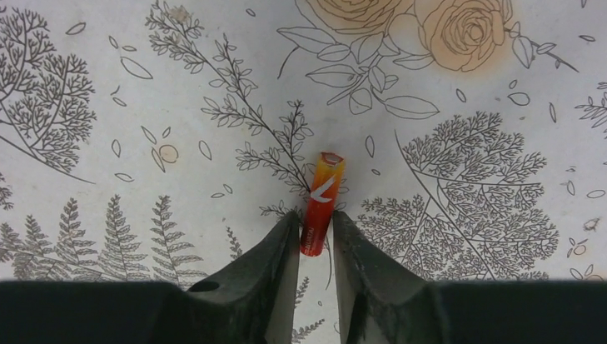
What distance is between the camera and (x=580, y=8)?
0.115 metres

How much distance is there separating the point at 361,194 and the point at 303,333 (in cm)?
8.4

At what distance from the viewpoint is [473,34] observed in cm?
11.9

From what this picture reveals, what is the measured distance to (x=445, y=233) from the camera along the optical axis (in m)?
0.155

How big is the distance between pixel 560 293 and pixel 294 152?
11.1cm

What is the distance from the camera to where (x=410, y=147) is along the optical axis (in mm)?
137

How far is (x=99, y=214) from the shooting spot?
0.151 metres

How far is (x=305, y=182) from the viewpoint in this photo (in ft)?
0.472

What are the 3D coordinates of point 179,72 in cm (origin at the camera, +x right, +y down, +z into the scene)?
(-4.3, -3.4, 12.6)

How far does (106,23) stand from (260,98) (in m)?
0.054

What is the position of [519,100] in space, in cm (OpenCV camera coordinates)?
(8.0, -2.6, 12.9)

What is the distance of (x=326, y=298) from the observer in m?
0.171

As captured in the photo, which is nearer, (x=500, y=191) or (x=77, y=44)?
(x=77, y=44)

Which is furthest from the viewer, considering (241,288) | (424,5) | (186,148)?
(186,148)

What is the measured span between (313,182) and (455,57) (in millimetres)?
68

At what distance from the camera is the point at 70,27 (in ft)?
0.391

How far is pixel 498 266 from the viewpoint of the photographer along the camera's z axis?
0.534 ft

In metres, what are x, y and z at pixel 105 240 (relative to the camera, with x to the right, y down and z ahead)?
(-0.085, 0.029, 0.156)

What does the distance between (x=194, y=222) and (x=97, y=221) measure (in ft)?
0.133

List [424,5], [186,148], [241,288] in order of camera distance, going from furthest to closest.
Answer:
[186,148] → [424,5] → [241,288]

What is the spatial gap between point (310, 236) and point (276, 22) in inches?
3.25

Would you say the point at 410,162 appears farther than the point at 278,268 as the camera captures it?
Yes
